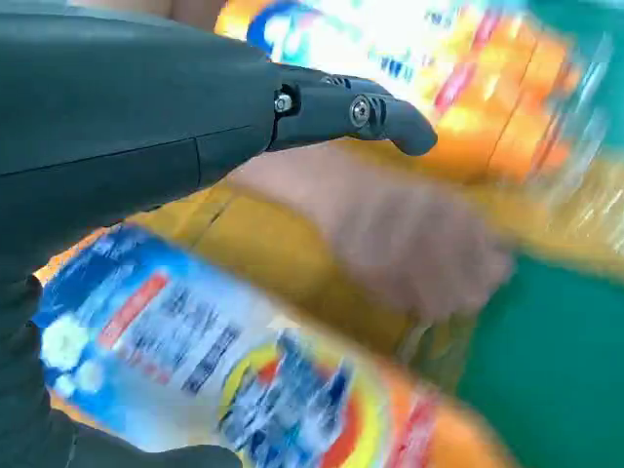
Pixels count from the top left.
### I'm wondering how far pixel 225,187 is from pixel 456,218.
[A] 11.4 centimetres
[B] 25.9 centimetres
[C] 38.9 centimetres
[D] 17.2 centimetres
D

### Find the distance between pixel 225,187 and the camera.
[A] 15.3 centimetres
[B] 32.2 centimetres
B

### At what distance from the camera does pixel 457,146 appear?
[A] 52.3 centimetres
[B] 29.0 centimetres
B

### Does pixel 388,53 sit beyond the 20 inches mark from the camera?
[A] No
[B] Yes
A

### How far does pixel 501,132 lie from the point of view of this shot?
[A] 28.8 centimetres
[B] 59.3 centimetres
A

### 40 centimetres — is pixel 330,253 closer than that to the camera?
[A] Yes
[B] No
A

